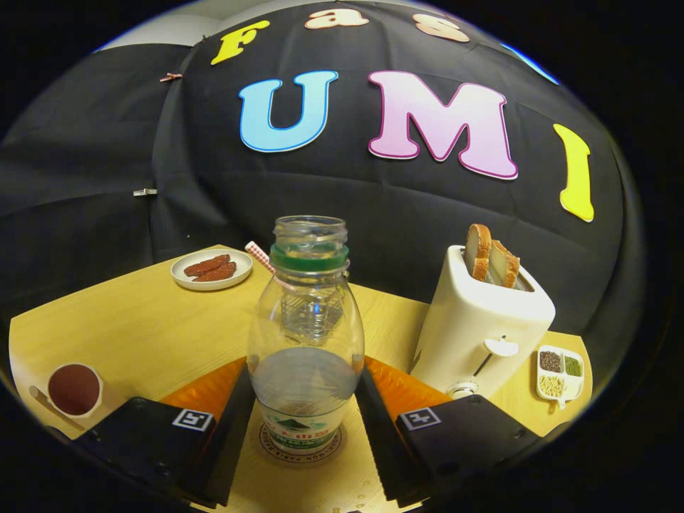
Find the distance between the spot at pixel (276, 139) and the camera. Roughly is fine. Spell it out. five hundred fifty-three millimetres
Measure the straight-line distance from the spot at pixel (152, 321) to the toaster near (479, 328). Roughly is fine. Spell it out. four hundred eighty-five millimetres
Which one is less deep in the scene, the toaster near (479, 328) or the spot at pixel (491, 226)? the toaster near (479, 328)
